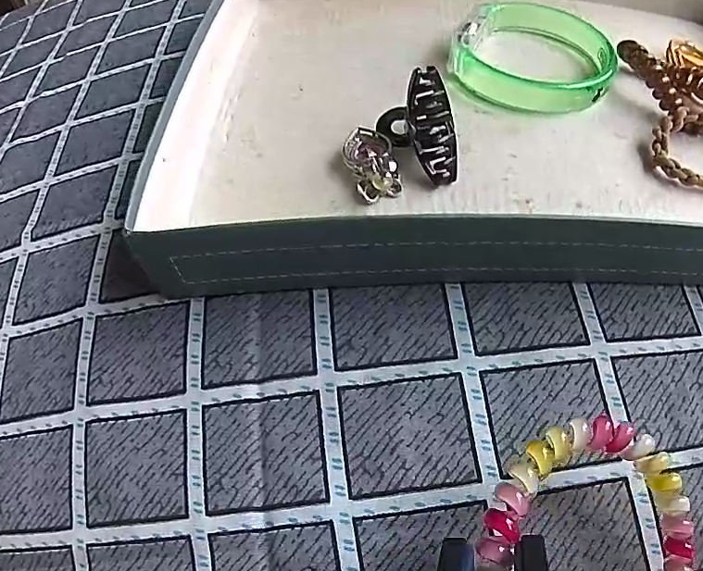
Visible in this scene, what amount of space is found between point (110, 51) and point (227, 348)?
8.91 inches

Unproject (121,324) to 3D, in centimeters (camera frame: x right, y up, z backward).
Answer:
(-8.2, -1.0, -19.2)

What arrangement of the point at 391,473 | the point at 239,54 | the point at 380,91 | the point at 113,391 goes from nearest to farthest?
the point at 391,473 < the point at 113,391 < the point at 380,91 < the point at 239,54

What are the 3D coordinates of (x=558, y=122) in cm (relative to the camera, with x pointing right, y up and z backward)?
(8.2, 7.1, -22.3)

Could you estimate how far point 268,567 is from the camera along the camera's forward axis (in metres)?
0.143

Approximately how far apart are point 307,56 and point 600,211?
15.6cm

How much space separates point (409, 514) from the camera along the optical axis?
0.483ft

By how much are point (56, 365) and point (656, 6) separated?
1.166 ft

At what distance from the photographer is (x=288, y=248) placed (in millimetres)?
169

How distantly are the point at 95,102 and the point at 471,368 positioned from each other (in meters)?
0.238

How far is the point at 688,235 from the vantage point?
155 millimetres

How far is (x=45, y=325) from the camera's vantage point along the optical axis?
19.7 cm

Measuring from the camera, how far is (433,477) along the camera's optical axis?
15.2cm

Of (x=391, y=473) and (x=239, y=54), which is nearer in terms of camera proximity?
(x=391, y=473)

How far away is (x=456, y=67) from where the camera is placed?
23.4cm

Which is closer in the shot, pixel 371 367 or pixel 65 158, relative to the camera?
pixel 371 367

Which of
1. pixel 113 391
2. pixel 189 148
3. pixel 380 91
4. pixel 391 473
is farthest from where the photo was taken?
pixel 380 91

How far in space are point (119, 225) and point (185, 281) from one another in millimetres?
57

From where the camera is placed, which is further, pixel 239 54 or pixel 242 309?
pixel 239 54

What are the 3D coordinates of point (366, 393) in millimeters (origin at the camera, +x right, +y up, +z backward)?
(4, -32, -168)

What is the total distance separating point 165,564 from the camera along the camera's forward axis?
0.146m

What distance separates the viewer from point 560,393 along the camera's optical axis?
0.162m
